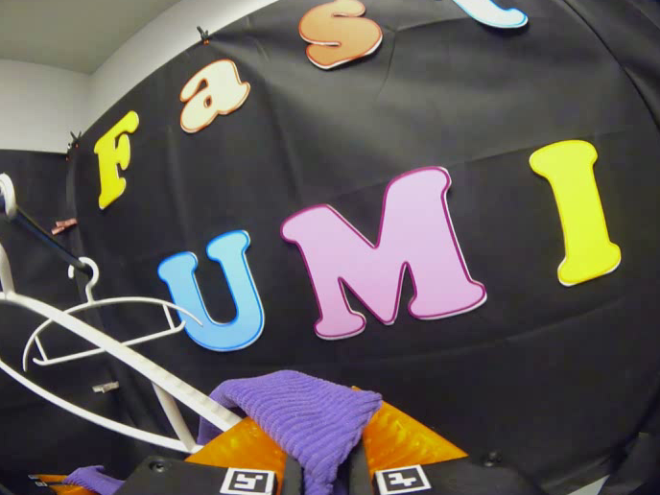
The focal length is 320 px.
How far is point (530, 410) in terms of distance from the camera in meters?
0.445

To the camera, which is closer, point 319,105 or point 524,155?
point 524,155

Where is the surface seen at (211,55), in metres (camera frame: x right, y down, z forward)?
(-0.344, -0.646, 0.687)

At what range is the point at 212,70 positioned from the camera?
2.231ft

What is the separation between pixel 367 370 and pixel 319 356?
0.341 ft

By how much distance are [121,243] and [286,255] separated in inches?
22.49

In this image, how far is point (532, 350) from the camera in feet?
1.482

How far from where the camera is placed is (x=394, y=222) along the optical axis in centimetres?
53.3

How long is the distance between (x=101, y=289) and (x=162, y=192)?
0.474 meters

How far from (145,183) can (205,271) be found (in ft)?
1.187

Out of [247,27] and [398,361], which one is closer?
[398,361]

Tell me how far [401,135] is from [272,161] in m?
0.269

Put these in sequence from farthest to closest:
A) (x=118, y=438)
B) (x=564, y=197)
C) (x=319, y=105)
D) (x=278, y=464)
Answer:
(x=118, y=438), (x=319, y=105), (x=564, y=197), (x=278, y=464)

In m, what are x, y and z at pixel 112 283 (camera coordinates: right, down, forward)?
(-0.690, 0.131, 0.794)

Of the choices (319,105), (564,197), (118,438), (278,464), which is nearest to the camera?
(278,464)

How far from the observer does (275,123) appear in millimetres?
612

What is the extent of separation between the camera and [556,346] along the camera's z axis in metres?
0.434

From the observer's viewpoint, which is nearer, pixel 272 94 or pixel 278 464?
pixel 278 464

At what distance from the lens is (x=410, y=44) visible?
0.519 metres

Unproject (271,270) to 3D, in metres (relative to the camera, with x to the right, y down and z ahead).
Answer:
(-0.120, 0.052, 0.616)

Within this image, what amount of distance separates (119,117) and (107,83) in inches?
40.04

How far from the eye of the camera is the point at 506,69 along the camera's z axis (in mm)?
457

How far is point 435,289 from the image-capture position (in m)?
0.514
